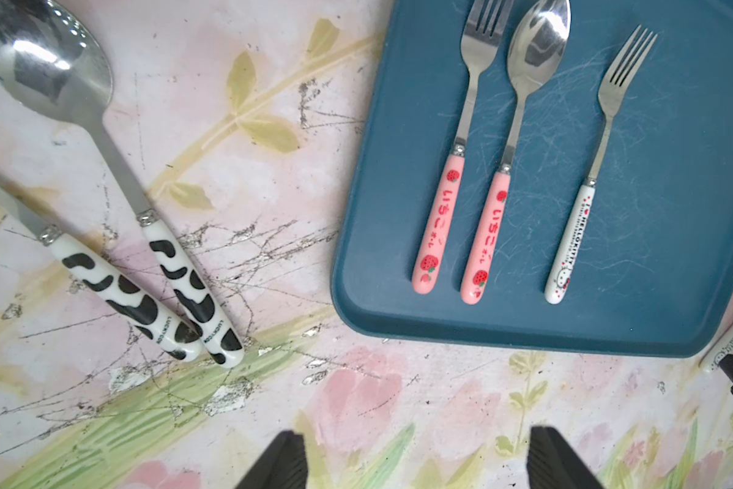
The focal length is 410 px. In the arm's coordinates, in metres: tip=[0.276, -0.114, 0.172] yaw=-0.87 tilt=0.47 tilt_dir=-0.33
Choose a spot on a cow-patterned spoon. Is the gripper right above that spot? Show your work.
Cow-patterned spoon: at (39, 49)
Where the gripper would land: (309, 253)
Error right in the image ≈ -0.097 m
Error up in the image ≈ 0.094 m
Image right, in the arm's axes = (cos(yaw), sin(yaw)) = (cos(-0.87), sin(-0.87)) = (0.645, -0.764)
Image up, in the arm's axes = (-sin(yaw), cos(yaw)) = (0.764, 0.645)
Move = error right × image right + error up × image up = -0.097 × (0.645, -0.764) + 0.094 × (0.764, 0.645) = (0.009, 0.135) m
New position = tip + move = (0.276, -0.114) + (0.009, 0.135) = (0.285, 0.021) m
Distance to move = √(0.009² + 0.135²) = 0.135 m
Lined up (within 0.02 m)? 0.135 ≥ 0.02, so no
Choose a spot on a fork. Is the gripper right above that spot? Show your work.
Fork: at (487, 18)
Where the gripper would land: (309, 253)
Error right in the image ≈ 0.104 m
Error up in the image ≈ 0.120 m
Image right, in the arm's axes = (cos(yaw), sin(yaw)) = (cos(-0.87), sin(-0.87)) = (0.645, -0.764)
Image up, in the arm's axes = (-sin(yaw), cos(yaw)) = (0.764, 0.645)
Move = error right × image right + error up × image up = 0.104 × (0.645, -0.764) + 0.120 × (0.764, 0.645) = (0.159, -0.002) m
New position = tip + move = (0.276, -0.114) + (0.159, -0.002) = (0.435, -0.116) m
Distance to move = √(0.159² + (-0.002)²) = 0.159 m
Lined up (within 0.02 m)? 0.159 ≥ 0.02, so no
